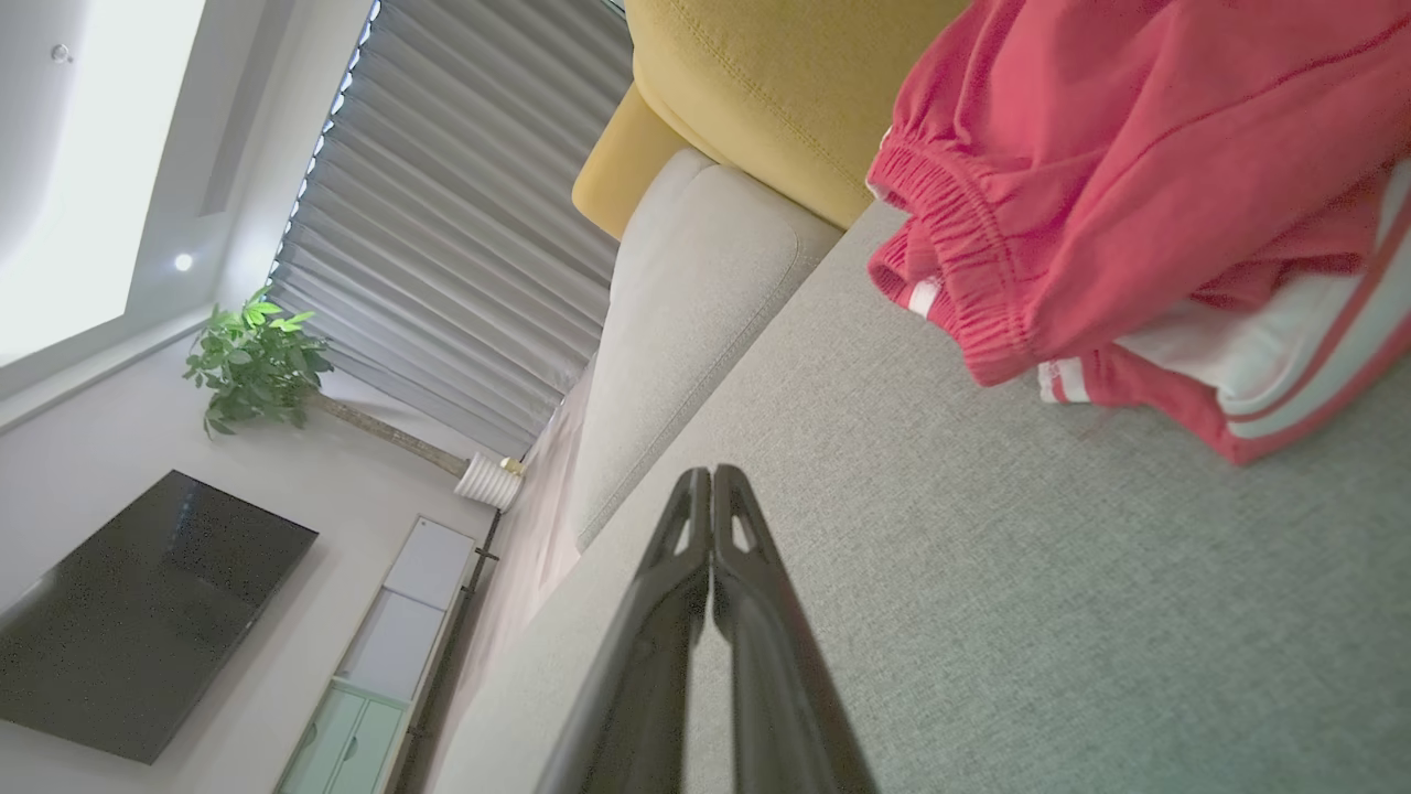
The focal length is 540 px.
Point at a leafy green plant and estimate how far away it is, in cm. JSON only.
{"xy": [252, 358], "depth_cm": 301.1}
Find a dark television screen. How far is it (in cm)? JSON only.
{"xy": [143, 619], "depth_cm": 208.6}
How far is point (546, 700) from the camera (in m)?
0.420
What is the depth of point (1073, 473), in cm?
16.9
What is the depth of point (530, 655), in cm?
52.4
